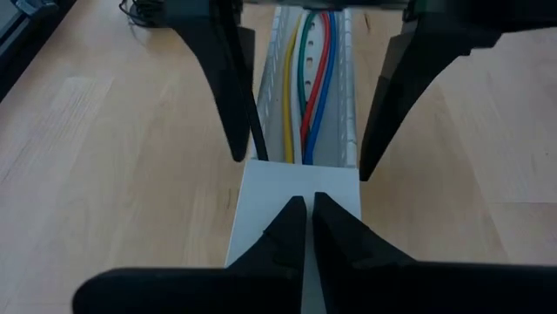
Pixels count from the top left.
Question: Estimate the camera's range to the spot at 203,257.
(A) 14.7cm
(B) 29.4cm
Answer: A

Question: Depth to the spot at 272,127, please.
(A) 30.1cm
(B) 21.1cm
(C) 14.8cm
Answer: C

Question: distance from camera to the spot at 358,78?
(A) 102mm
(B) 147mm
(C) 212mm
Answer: C

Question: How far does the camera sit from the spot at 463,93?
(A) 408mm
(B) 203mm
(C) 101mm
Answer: B

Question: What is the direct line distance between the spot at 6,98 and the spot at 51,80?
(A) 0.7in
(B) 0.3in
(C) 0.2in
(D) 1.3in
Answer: D

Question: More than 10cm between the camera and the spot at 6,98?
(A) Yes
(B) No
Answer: A

